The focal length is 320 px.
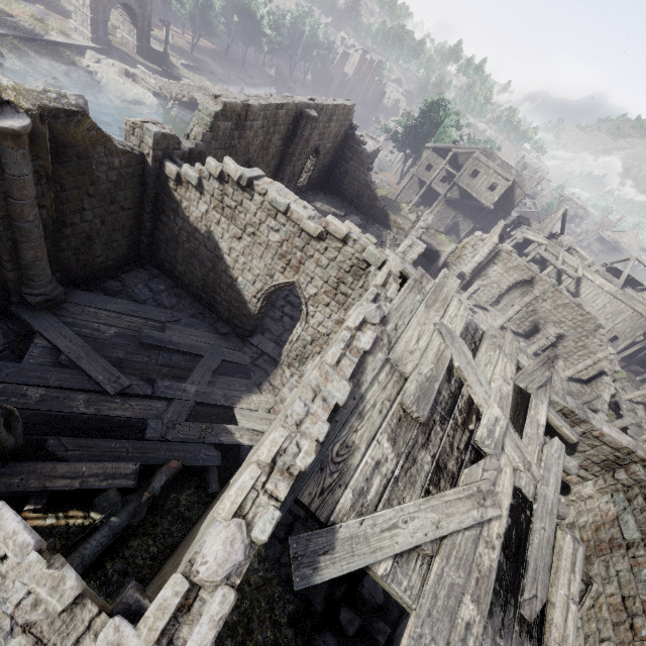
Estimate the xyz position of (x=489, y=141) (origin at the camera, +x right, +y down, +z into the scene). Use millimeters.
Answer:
(40450, -44139, 78688)

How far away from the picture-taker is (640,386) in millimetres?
35781

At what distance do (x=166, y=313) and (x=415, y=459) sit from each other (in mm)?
10909

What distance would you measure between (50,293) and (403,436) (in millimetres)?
11588

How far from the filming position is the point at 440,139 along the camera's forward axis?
45.8 m

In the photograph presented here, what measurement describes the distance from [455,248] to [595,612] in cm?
2144

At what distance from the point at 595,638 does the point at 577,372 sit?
22361 millimetres

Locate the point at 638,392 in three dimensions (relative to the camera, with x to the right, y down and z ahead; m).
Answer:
(25.15, 5.51, 25.75)

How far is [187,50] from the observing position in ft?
162

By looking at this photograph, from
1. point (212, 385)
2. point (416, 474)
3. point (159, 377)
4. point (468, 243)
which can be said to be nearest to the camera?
point (416, 474)

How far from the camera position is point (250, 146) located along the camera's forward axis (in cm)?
1603

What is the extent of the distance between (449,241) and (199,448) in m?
37.1

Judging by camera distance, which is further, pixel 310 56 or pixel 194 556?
pixel 310 56

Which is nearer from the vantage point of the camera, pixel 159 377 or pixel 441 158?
pixel 159 377

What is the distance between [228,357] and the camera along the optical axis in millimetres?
13180

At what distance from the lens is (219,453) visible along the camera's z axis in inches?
405

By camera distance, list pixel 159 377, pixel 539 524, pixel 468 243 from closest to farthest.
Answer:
pixel 539 524 < pixel 159 377 < pixel 468 243

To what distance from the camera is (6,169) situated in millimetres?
7543

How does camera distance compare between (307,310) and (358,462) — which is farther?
(307,310)

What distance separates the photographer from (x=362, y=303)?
7.89 m

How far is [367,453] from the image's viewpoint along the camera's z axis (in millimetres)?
6117

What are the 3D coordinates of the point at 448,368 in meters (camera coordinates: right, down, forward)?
(3.17, 1.16, 8.16)

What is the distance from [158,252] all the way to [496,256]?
2483cm
